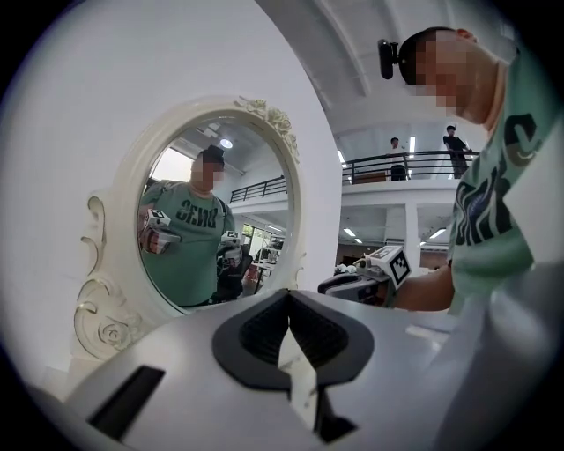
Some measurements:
1. how far away is the surface at [329, 305] from the camera in this shot
Use inches. No need to be exact. Don't use digits.
Three inches
2. Based on this photo, what's the distance between the surface at [329, 305] and the surface at [350, 130] in inches? No need to be exact. Don't use digits.
One hundred ninety-five inches
3. What distance separates the surface at [331, 309] from the camera in inches? No need to be exact. Don't use digits.
Three inches
